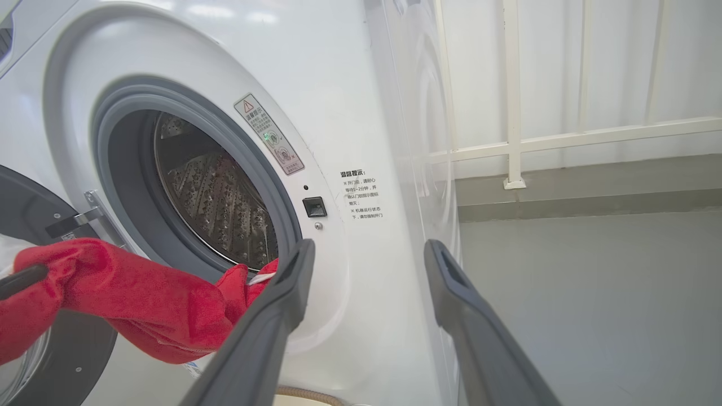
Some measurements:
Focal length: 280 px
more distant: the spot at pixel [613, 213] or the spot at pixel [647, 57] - the spot at pixel [613, 213]
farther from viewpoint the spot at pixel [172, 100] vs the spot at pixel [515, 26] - the spot at pixel [515, 26]
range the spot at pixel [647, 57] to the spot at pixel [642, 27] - 8.6 centimetres
